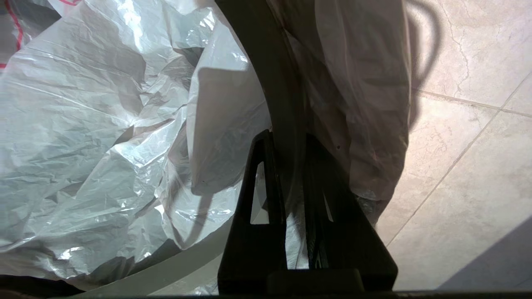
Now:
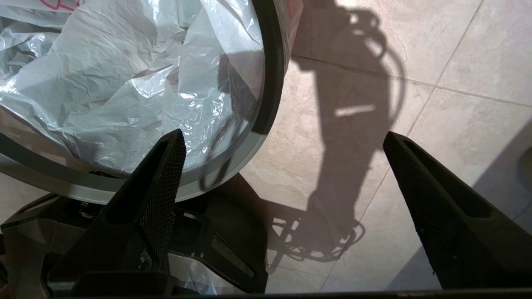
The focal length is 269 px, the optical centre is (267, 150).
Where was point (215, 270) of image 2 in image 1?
out of view
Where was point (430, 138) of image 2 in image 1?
[482, 168]
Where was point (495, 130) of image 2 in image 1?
out of view
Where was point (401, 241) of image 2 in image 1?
[430, 270]
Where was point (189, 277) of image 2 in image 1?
out of view
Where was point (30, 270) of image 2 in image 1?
out of view
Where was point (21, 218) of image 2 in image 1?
out of view
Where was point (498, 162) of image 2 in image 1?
out of view
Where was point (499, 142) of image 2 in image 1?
out of view
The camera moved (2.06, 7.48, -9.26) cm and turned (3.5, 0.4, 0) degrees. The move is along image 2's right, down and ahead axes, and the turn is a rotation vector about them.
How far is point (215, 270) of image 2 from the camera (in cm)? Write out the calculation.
Match in image 1: out of view, so can't triangulate
Depth by eye ≈ 39.6 cm
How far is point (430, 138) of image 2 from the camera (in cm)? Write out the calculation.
Match in image 1: (482, 168)
Lens distortion: small
Without the rotation = (482, 168) rotated by (-3.5, -0.4, 0) degrees = (480, 184)
Shift in x = 480 − 430 = 50 px
Pixels from centre = 480 − 267 = 213 px
Depth = (focal length × move right − pixels from centre × move ahead) ÷ shift = (269 × 2.06 − 213 × (-9.26)) ÷ 50 = (554.14 − (-1972.38)) ÷ 50 = 2526.52 ÷ 50 = 50.5 cm
